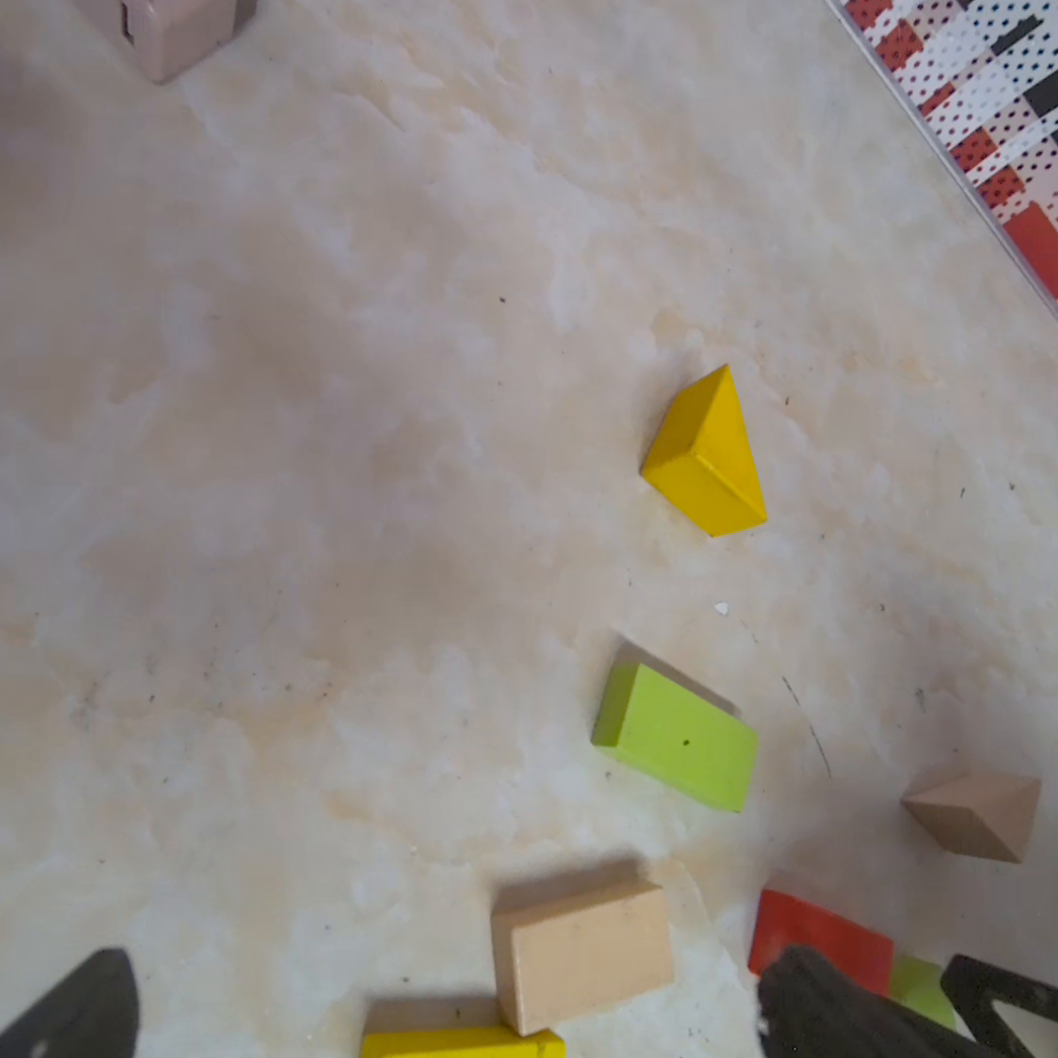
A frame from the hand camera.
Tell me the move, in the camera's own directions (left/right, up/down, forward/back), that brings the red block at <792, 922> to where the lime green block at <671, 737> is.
51 millimetres left / 68 millimetres up / 18 millimetres back
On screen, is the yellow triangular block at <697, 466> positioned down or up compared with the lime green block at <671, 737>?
up
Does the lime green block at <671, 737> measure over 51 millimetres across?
no
